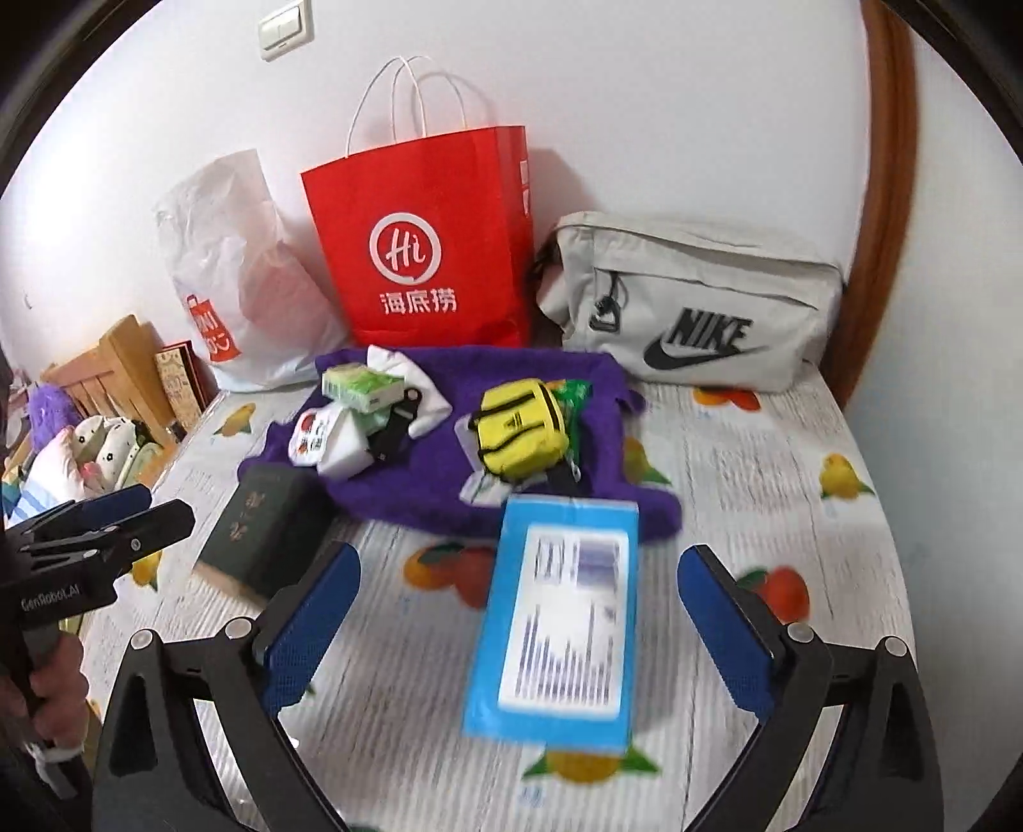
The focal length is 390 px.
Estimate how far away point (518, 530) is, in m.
0.244
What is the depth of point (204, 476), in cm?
37.6
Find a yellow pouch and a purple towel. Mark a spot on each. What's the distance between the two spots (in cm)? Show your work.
Yellow pouch: pixel (516, 423), depth: about 34.5 cm
Purple towel: pixel (410, 495), depth: about 29.5 cm
Difference in the image plane: about 10.0 cm
Depth difference = 34.5 - 29.5 = 5.0 cm
Straight-line distance = sqrt(difference in the image plane^2 + depth difference^2) = sqrt(10.0^2 + 5.0^2) = 11.2 cm
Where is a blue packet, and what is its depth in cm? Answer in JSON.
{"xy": [555, 654], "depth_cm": 18.7}
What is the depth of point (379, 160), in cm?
30.3
